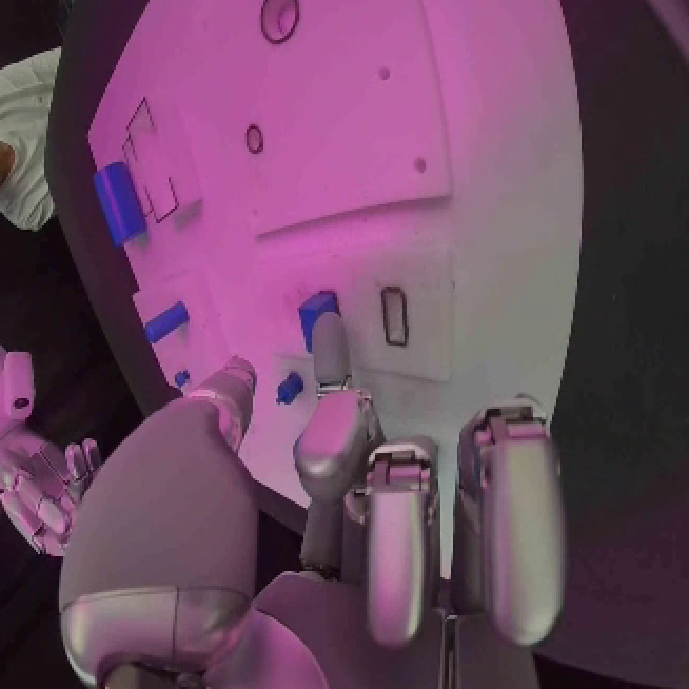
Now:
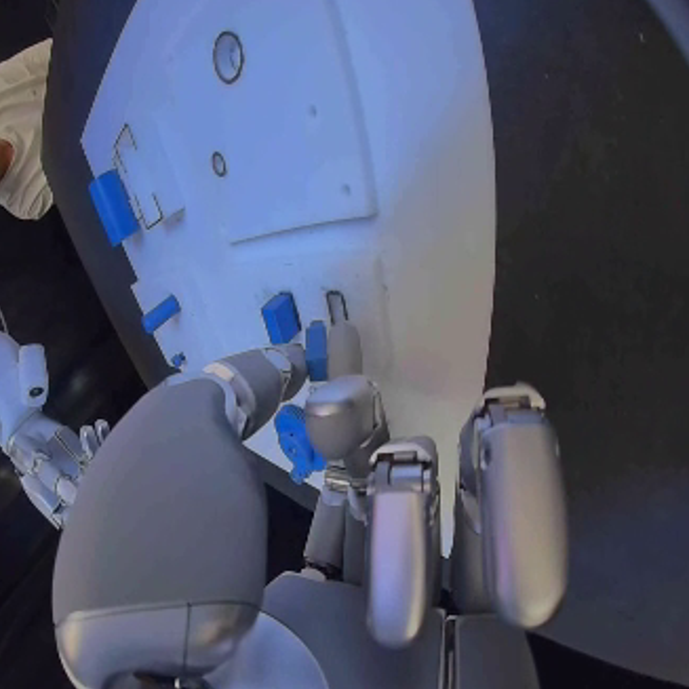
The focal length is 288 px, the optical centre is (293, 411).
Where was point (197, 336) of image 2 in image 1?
[206, 352]
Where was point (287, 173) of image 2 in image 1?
[344, 145]
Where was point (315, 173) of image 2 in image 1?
[380, 144]
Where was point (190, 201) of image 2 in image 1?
[212, 189]
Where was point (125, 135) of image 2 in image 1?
[141, 113]
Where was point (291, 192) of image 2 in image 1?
[348, 167]
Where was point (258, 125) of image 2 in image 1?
[310, 89]
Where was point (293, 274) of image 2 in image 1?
[339, 269]
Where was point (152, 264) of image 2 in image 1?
[159, 268]
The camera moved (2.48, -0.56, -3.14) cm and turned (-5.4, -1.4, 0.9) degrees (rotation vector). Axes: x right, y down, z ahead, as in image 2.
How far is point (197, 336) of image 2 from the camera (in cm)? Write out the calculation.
Match in image 1: (206, 352)
Lens distortion: too large to triangulate
Depth ≈ 27.9 cm
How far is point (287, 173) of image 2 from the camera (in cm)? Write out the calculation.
Match in image 1: (344, 145)
Lens distortion: too large to triangulate
Depth ≈ 12.0 cm
